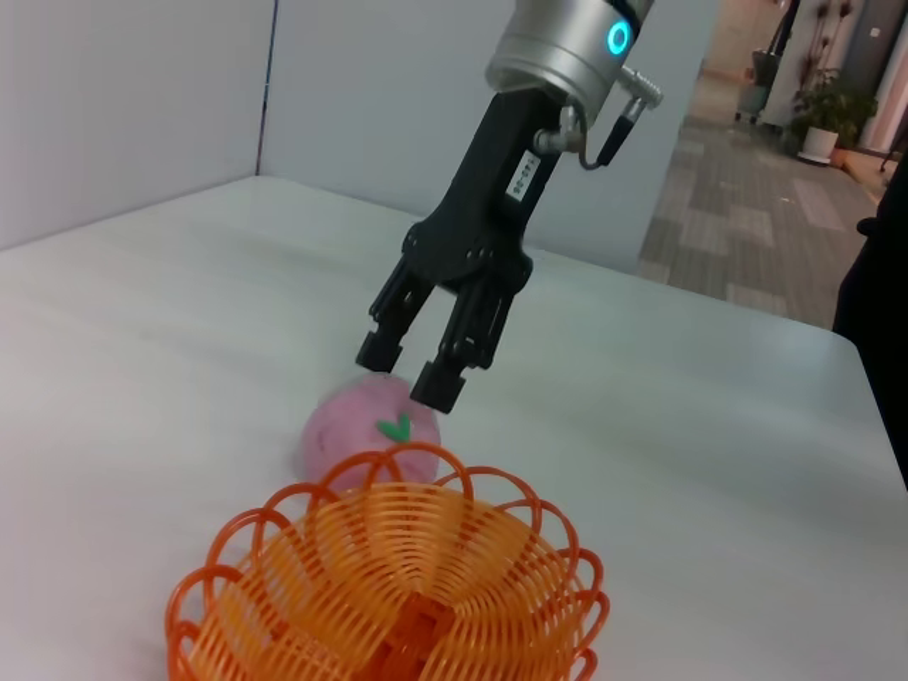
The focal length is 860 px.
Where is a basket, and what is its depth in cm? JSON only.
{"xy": [402, 580], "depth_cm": 28.7}
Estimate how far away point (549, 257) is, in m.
0.76
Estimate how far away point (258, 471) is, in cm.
38.3
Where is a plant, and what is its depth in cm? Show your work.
Location: (830, 107)
Edges: (801, 91), (858, 134)
Size in pixels = sqrt((858 - 801)**2 + (134 - 91)**2) = 71 px
Real size ~ 33.4 cm
Depth = focal length * real size / size in pixels = 860 * 33.4 / 71 = 404.6 cm
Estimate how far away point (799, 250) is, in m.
2.90
